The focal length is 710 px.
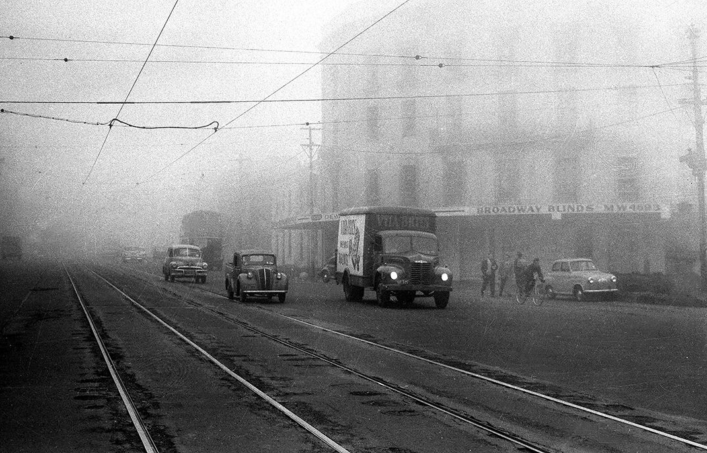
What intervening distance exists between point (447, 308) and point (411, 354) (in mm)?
11706

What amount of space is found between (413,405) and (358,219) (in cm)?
1770

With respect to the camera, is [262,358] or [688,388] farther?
[262,358]

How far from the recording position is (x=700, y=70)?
112 feet

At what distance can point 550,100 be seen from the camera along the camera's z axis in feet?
142

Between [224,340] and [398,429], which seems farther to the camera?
[224,340]

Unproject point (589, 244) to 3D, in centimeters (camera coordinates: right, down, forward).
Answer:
(1436, 109, 4330)

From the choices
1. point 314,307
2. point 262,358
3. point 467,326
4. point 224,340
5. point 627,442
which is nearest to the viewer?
point 627,442

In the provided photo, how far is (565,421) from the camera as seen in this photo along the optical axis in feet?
25.0

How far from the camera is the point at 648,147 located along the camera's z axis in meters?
42.4

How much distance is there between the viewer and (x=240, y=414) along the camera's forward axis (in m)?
7.92

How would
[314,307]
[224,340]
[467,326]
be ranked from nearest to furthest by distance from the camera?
[224,340] < [467,326] < [314,307]

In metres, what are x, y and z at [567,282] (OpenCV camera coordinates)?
(8.71, 2.28, 28.86)

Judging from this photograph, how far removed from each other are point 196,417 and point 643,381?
6357 mm

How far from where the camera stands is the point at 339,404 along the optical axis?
848cm

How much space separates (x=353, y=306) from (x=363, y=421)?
54.9 ft

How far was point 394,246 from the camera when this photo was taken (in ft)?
79.3

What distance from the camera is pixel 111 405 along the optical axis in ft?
27.6

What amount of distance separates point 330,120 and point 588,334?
48.2 metres

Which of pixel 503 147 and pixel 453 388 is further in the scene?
pixel 503 147

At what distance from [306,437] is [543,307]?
62.8 ft

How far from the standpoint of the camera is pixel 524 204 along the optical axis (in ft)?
137

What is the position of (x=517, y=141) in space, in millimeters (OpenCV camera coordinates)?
(10621, -5493, 46097)
